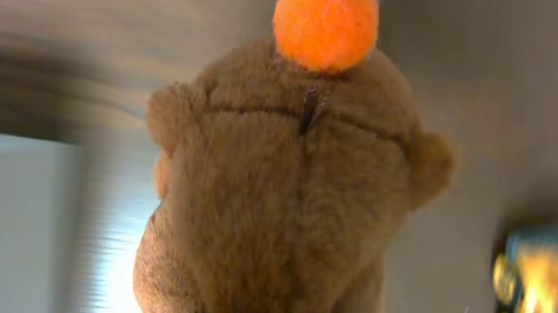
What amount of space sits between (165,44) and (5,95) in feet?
0.392

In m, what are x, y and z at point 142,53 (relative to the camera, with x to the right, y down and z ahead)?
(-0.094, -0.071, 0.258)

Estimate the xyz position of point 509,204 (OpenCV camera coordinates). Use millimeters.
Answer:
(163, 35, 273)

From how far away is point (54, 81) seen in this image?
10.16 inches

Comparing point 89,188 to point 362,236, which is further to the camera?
point 89,188

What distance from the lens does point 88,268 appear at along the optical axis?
27.0 cm

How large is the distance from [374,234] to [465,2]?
0.801 feet

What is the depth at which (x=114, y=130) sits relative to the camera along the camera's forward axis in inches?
10.32

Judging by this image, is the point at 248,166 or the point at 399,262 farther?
the point at 399,262

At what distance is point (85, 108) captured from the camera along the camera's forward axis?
0.260 meters

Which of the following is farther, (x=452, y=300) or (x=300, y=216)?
(x=452, y=300)

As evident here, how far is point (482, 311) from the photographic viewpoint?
0.919ft

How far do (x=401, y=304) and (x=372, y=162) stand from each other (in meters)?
0.239

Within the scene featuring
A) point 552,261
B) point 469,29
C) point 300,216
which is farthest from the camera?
point 469,29

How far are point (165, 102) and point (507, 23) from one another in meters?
0.265

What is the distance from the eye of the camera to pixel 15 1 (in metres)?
0.253

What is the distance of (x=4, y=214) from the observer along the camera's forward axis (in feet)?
0.756

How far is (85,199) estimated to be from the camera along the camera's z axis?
26.6cm

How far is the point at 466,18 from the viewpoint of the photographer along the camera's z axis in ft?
0.857

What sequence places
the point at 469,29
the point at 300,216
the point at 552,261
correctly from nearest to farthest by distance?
the point at 300,216, the point at 552,261, the point at 469,29

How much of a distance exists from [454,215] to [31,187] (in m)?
0.300

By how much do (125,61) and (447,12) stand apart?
22.1 cm

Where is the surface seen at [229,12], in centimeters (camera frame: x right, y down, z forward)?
(-3.3, -9.8, 25.7)
